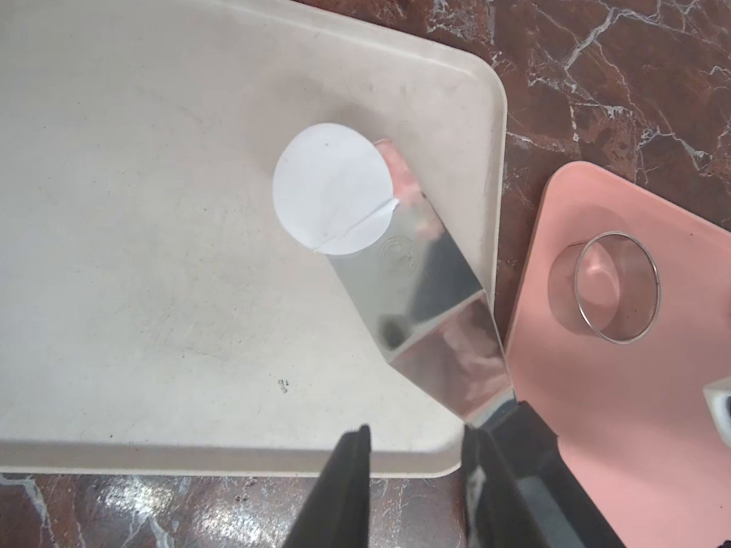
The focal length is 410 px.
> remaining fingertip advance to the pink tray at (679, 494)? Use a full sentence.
Looking down the gripper's axis, the fingertips are behind the pink tray at (679, 494) by 124 millimeters.
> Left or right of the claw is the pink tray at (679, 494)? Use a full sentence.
For alignment with the pink tray at (679, 494), the direction of travel is right.
